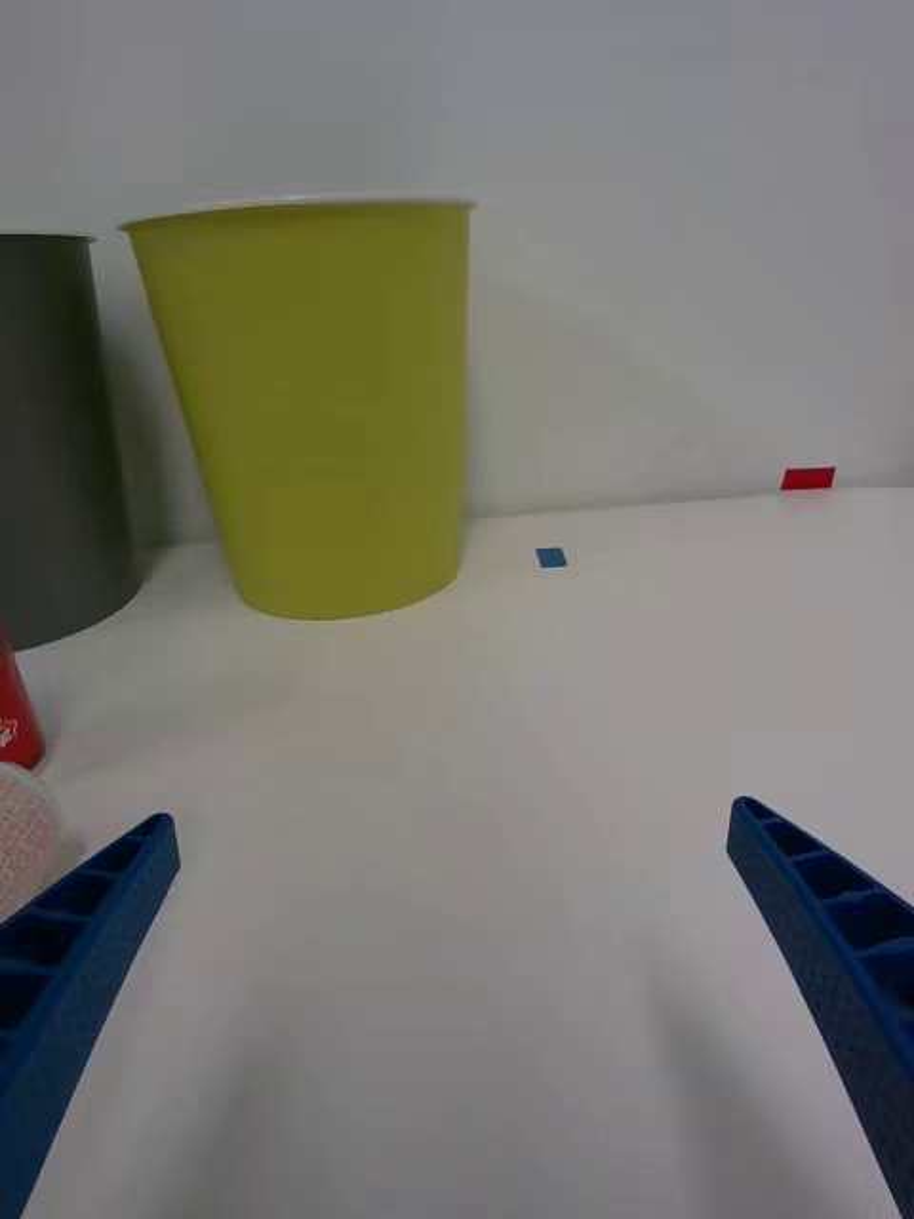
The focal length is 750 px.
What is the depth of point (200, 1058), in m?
0.211
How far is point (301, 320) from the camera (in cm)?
37.9
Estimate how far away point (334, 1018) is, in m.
0.219
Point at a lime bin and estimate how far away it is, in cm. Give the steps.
Pixel: (322, 400)
Edge pixels: (297, 204), (297, 618)
Apparent size = 618 - 204 = 414 px
Physical size ≈ 23.0 cm
Distance from the camera = focal length × physical size / apparent size = 750 × 23.0 / 414 = 41.7 cm
